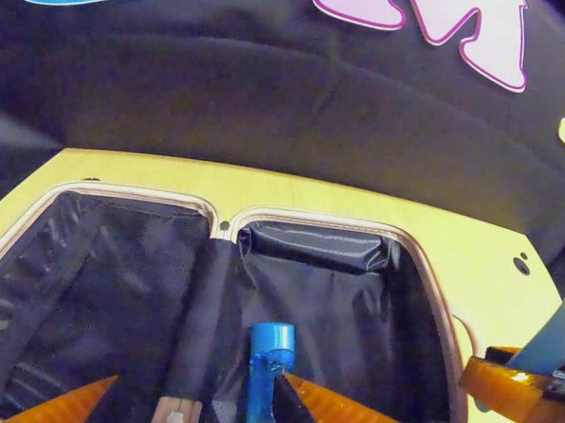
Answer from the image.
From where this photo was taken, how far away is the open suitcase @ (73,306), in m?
The depth is 0.212 metres.
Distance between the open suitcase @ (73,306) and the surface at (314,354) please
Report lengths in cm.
Close to 23.2 centimetres.
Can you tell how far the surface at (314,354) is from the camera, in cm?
It's roughly 26.5 centimetres from the lens.
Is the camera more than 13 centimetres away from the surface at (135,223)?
Yep
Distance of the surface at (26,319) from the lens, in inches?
The camera is 7.1 inches from the surface at (26,319).
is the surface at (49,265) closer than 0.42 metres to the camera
Yep
